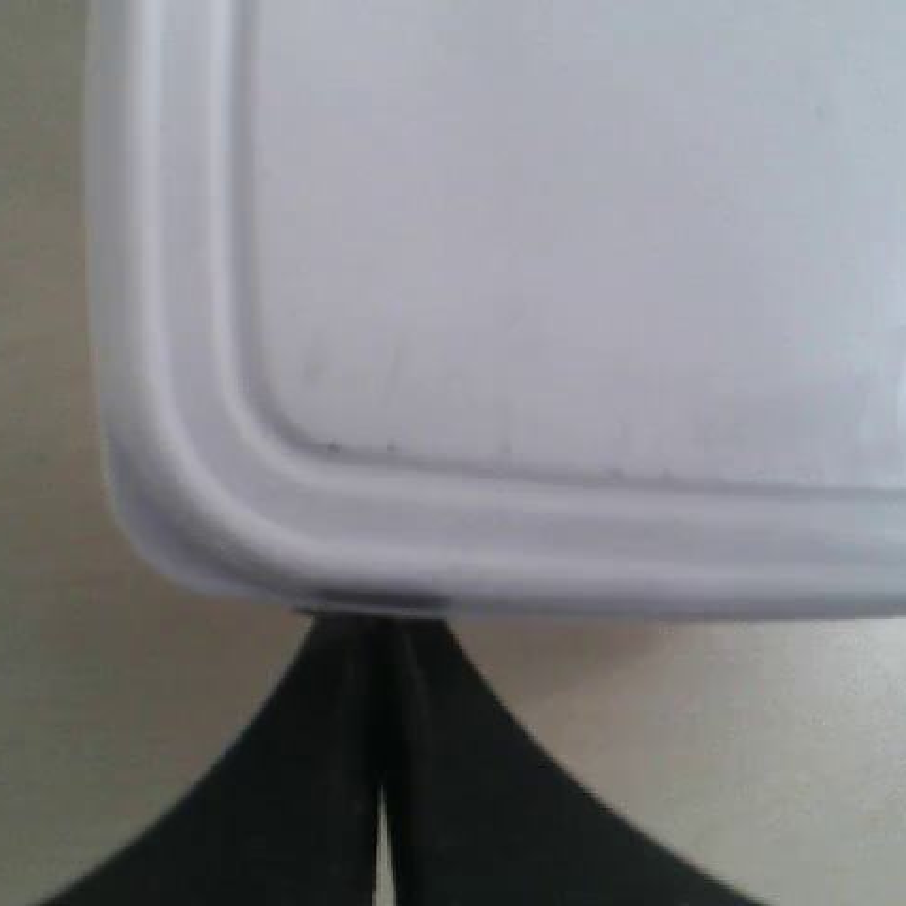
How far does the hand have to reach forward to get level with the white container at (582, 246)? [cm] 7.8
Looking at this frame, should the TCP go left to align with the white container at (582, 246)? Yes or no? no
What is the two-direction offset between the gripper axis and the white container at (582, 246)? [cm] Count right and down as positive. (3.9, -3.9)
